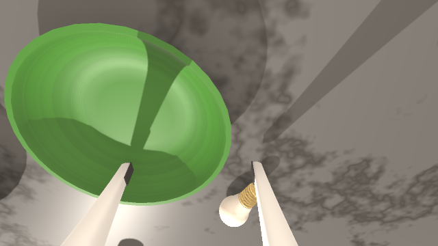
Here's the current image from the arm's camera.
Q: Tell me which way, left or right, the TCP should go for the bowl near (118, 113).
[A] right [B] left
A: [B]
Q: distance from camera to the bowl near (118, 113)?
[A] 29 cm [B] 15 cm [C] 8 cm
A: [B]
